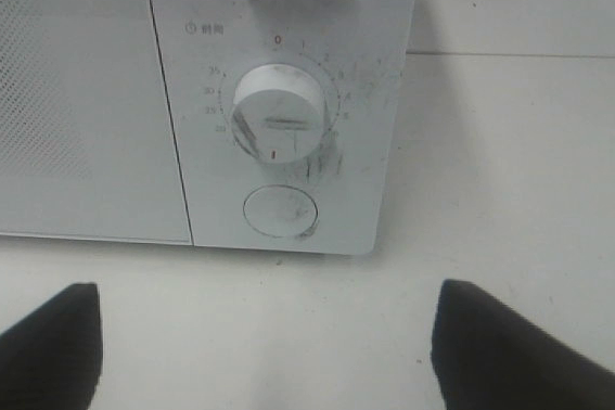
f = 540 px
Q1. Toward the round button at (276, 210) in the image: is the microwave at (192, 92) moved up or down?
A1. Down

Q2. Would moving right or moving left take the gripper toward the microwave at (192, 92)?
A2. Left

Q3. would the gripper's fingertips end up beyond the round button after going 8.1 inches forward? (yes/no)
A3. Yes

